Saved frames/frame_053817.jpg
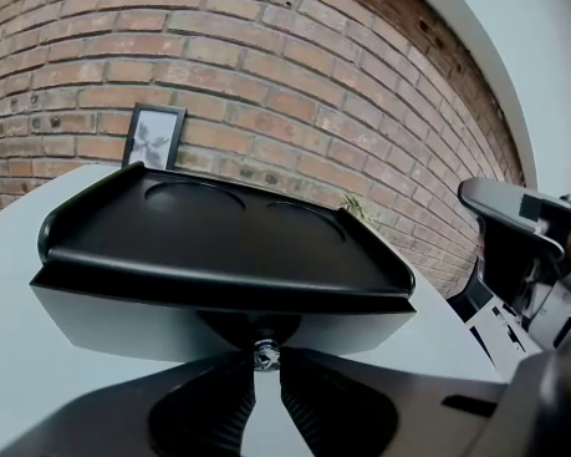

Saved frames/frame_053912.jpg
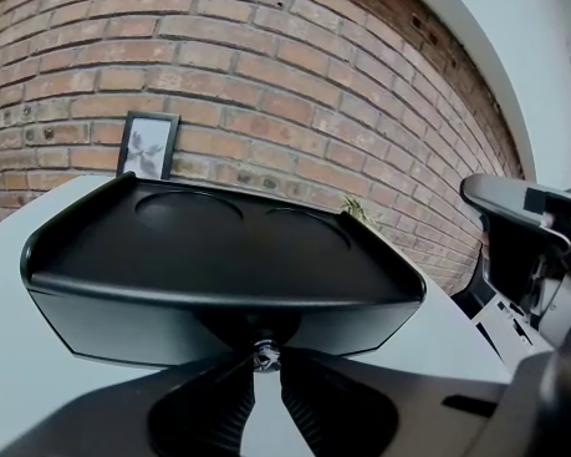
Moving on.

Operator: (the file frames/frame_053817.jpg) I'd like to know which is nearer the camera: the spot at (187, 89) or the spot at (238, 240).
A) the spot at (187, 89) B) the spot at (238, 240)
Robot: B)
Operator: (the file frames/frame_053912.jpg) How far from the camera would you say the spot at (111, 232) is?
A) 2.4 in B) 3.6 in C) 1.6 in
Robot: B)
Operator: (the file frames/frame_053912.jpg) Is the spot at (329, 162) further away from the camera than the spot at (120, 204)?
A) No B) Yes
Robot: B)
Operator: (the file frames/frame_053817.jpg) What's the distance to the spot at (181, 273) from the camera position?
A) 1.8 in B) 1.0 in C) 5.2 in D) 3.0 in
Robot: D)
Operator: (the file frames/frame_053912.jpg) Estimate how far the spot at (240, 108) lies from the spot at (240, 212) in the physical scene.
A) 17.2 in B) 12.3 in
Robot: B)
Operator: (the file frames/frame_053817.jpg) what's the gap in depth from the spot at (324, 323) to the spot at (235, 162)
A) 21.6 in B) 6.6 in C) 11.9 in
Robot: C)
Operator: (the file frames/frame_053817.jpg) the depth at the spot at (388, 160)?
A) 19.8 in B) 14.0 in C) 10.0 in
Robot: A)
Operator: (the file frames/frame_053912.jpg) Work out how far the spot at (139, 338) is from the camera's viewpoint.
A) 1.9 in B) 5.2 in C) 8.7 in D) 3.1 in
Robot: D)
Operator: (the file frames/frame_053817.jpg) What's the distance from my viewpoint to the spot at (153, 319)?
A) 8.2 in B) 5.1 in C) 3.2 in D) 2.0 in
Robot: C)
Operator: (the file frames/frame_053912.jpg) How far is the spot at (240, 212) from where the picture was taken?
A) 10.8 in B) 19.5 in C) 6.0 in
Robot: C)
